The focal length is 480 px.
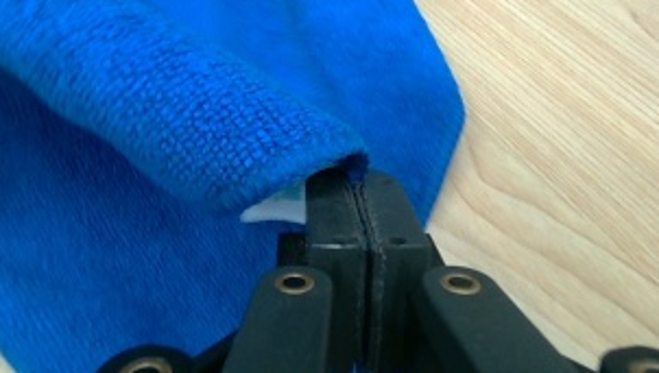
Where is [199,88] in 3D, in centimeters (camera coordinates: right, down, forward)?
(-2.4, -1.8, 8.7)

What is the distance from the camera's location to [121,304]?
0.118 m

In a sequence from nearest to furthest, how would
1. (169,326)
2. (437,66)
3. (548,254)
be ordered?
(169,326), (548,254), (437,66)

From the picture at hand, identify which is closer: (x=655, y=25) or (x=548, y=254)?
(x=548, y=254)

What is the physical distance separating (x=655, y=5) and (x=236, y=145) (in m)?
0.206

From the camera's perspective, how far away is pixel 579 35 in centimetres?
19.4

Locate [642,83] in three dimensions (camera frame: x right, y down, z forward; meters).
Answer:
(0.117, -0.039, 0.181)

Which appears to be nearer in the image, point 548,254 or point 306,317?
point 306,317

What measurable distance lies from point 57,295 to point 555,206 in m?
0.147

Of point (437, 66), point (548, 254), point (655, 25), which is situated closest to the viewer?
point (548, 254)

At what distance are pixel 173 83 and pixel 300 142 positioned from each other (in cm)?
2.6

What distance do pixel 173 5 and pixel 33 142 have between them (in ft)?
0.251

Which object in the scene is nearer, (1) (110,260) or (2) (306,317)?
(2) (306,317)

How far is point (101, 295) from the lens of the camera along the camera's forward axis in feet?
0.391

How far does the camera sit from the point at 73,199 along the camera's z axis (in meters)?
0.135

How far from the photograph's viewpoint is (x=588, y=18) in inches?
7.84

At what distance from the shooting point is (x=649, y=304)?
0.139 meters

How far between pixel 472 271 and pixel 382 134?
0.307 ft

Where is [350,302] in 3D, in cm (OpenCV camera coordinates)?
(0.3, 1.9, 7.8)

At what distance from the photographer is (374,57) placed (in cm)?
17.8

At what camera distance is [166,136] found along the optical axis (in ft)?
0.280

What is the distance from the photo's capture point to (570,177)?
0.524ft
